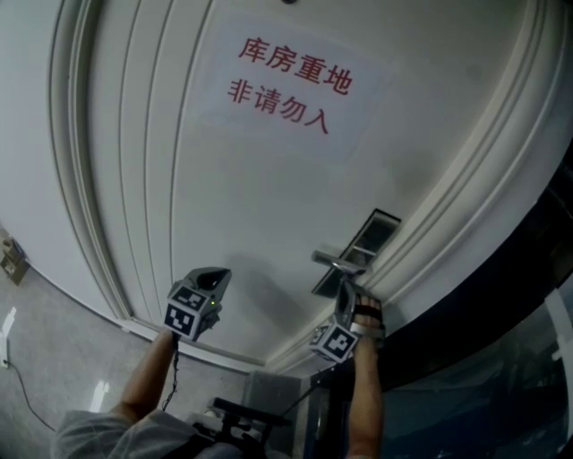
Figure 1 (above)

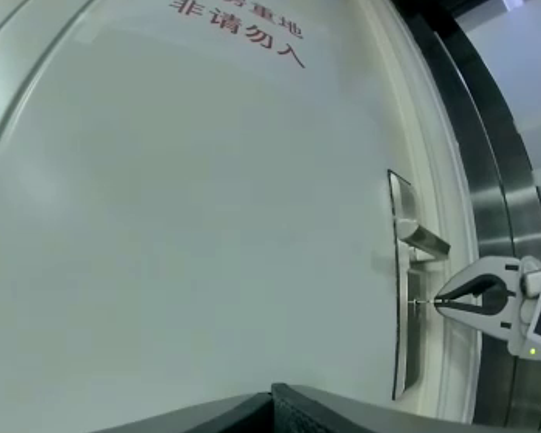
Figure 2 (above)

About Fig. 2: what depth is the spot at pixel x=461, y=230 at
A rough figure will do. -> 36cm
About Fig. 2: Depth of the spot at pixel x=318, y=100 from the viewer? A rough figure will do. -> 31cm
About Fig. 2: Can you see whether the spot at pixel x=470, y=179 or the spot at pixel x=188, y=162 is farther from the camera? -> the spot at pixel x=470, y=179
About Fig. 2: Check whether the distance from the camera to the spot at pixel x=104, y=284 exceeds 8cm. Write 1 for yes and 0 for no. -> 1
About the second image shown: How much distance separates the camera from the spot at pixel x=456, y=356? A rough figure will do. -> 27cm
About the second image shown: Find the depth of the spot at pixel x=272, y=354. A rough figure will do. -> 17cm
